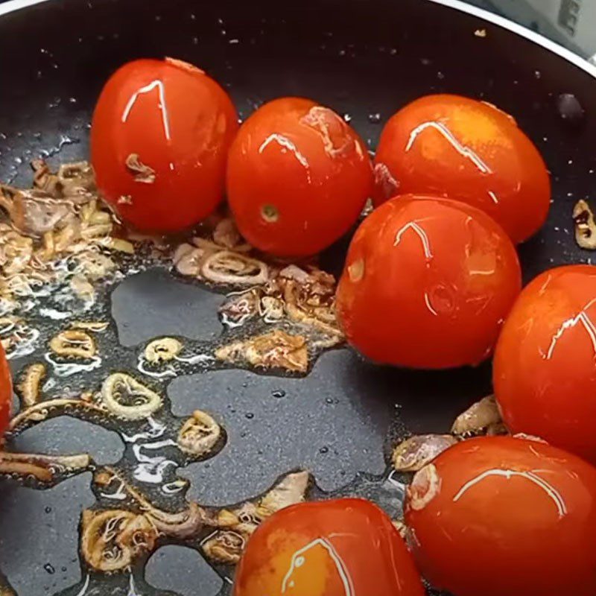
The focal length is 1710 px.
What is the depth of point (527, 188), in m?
0.50
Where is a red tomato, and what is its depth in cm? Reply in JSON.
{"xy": [428, 283], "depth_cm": 46.4}
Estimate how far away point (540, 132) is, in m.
0.54
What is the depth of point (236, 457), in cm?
47.5
